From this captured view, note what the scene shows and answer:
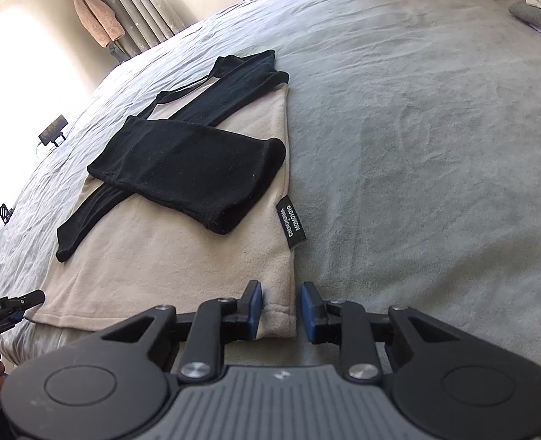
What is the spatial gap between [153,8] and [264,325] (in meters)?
2.836

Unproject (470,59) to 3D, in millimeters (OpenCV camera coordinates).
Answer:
(217, -175, 217)

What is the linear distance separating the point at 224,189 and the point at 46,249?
40.1 cm

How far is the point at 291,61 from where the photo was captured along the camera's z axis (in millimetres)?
369

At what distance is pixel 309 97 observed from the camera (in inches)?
11.07

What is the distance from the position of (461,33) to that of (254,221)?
1.190 feet

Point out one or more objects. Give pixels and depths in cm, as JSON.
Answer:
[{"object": "black label", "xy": [292, 222], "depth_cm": 17.9}]

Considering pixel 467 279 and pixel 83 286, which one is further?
pixel 83 286

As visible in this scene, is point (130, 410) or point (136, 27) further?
point (136, 27)

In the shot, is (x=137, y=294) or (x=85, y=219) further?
(x=85, y=219)

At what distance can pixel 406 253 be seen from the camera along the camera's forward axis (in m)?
0.143

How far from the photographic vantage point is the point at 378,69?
0.268 metres

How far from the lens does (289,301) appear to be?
0.480 feet

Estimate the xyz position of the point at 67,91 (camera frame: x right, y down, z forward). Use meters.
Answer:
(-1.769, -1.099, 1.824)

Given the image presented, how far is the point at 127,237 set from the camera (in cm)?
27.0

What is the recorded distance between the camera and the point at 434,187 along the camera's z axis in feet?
0.518

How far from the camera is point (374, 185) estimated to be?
179 mm

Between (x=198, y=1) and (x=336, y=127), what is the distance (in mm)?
2698
